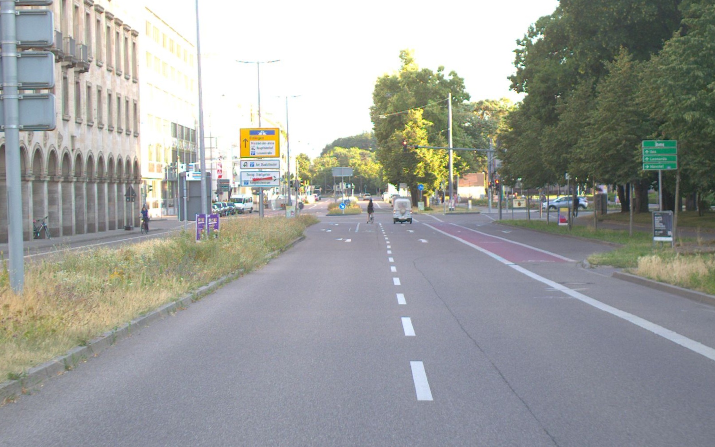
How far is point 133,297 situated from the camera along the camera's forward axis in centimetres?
2091

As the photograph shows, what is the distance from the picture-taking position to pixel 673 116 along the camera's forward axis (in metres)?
52.3

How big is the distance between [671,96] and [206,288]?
30.9 meters

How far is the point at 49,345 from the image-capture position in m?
14.8

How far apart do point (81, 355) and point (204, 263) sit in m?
13.2

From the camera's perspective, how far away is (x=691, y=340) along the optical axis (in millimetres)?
18098

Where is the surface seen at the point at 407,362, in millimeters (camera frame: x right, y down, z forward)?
(501, 1372, 15263)

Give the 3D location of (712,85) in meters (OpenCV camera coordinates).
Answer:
(9.92, -3.84, 43.03)

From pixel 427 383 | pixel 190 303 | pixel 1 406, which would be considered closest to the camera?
pixel 1 406

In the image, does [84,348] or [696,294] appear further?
[696,294]

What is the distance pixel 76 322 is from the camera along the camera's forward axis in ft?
51.6

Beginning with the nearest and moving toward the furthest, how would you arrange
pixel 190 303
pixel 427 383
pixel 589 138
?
pixel 427 383 → pixel 190 303 → pixel 589 138

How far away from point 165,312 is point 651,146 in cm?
3512

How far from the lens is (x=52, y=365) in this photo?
525 inches

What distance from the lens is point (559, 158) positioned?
7889 cm

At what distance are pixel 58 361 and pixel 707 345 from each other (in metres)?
7.67

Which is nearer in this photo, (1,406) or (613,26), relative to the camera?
(1,406)

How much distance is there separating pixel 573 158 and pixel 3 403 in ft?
231

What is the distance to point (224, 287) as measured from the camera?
26650mm

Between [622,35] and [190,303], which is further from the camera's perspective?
[622,35]

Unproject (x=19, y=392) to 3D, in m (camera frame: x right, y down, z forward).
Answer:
(-2.58, 1.28, 11.70)

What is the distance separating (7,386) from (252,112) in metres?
64.7

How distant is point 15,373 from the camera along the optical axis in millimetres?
12533
